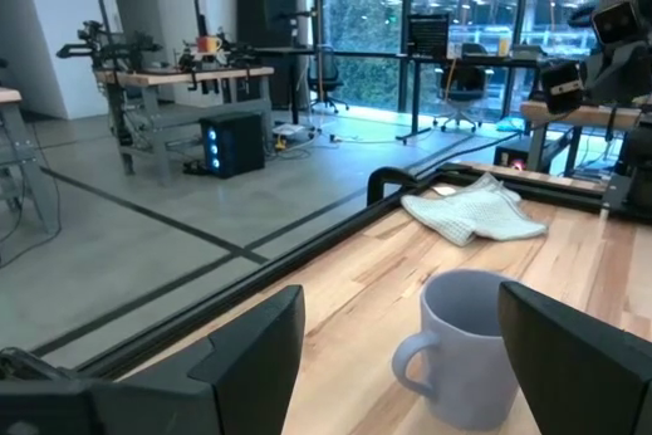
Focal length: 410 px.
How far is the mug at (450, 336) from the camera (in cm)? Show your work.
True span ≈ 11.9 cm
Edges: (445, 273), (459, 428)
Span in pixels = sqrt((459 - 445)^2 + (428 - 273)^2) = 156 px
Distance = focal length * true span / span in pixels = 410 * 11.9 / 156 = 31.3 cm
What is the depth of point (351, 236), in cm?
61.6
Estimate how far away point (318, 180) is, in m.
3.319
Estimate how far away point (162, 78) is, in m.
2.847
